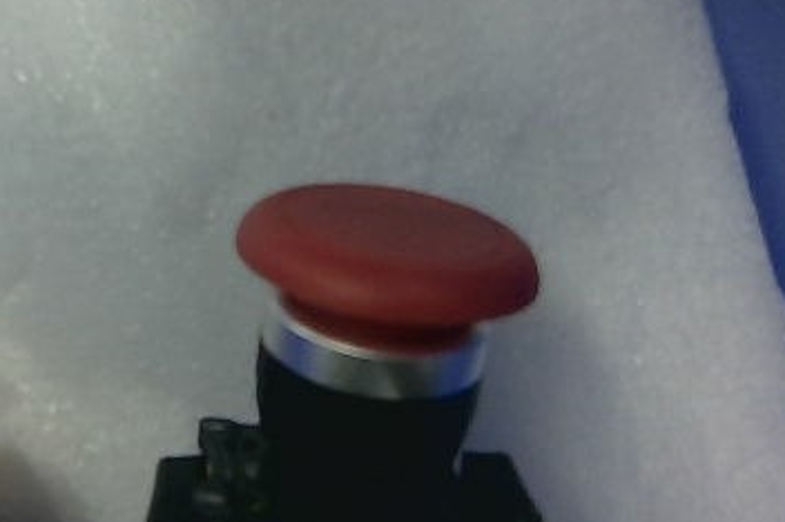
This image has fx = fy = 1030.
The red button sits 134mm from the camera.
From the image, the width of the red button is estimated at 39mm.
